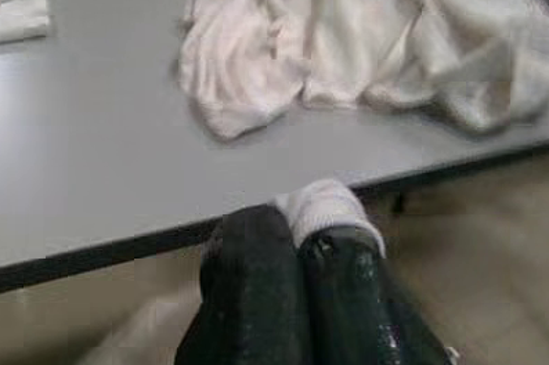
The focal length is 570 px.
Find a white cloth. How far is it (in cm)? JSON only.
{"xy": [393, 11], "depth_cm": 48.4}
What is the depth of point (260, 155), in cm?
37.4
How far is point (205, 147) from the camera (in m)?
0.378
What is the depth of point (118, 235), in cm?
30.0
